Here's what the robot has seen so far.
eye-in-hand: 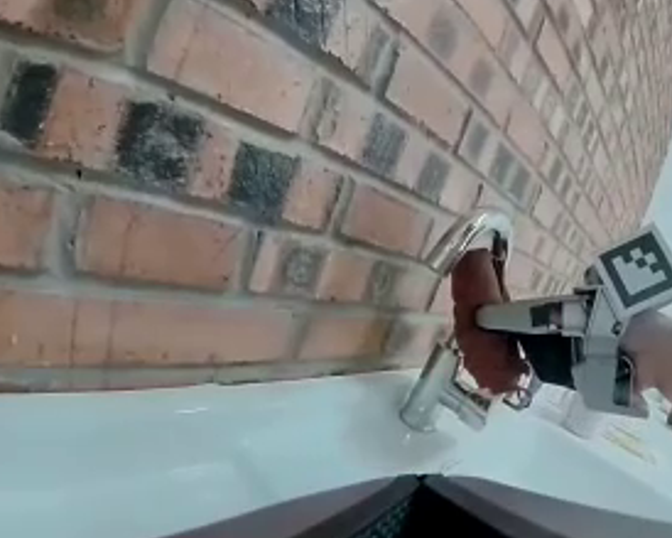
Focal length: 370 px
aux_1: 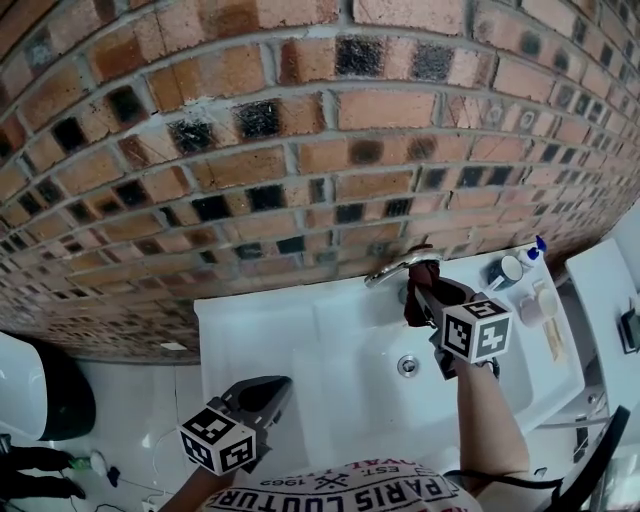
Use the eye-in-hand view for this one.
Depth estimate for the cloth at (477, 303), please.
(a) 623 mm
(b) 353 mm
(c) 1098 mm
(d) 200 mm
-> b
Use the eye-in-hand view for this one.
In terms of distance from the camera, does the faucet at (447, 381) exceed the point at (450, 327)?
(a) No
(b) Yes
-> a
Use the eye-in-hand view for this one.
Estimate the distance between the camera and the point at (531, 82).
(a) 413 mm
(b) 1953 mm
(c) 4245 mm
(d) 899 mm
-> a
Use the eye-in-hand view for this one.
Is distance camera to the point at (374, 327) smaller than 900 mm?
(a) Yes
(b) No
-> a
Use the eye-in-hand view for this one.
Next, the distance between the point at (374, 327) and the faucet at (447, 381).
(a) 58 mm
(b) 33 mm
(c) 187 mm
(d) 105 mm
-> d
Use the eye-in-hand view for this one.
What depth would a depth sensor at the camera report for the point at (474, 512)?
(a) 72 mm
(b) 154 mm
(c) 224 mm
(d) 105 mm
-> a
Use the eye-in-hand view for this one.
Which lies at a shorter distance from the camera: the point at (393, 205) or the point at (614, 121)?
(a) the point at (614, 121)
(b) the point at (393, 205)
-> b
